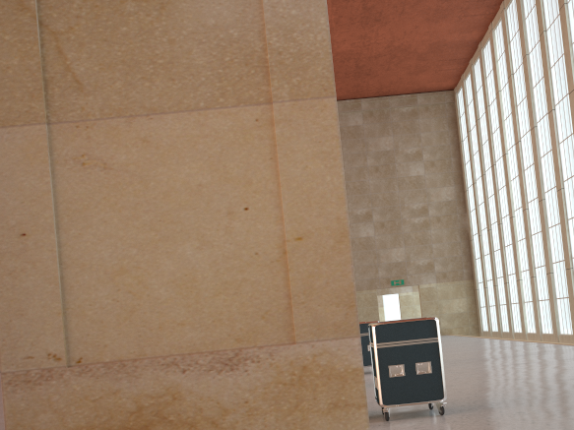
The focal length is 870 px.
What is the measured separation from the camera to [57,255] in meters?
7.51

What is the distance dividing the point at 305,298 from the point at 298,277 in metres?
0.18

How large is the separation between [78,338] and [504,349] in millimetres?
26184

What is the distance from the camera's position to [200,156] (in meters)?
7.57

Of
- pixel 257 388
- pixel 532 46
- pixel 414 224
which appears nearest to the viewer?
pixel 257 388

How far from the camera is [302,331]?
24.0 feet

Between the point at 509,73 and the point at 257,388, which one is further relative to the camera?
the point at 509,73

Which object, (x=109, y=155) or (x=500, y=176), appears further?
(x=500, y=176)

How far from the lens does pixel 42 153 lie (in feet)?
24.9

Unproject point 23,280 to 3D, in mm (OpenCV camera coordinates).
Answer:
(-2209, 561, 7469)

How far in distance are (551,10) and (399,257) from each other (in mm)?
26776

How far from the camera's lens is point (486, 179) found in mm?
54001

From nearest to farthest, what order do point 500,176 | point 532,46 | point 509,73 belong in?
point 532,46, point 509,73, point 500,176

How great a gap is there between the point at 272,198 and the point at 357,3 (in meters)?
38.3

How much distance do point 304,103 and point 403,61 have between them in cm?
4825

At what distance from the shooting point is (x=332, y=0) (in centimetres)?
4351

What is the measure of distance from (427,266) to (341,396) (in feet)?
179

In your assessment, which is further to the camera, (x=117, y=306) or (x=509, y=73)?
(x=509, y=73)

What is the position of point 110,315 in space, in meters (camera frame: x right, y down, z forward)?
(-1.48, 0.85, 7.43)

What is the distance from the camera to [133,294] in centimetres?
745

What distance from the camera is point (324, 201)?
293 inches

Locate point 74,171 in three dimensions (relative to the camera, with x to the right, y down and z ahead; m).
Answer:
(-1.80, -0.36, 7.60)

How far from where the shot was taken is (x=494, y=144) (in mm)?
50893
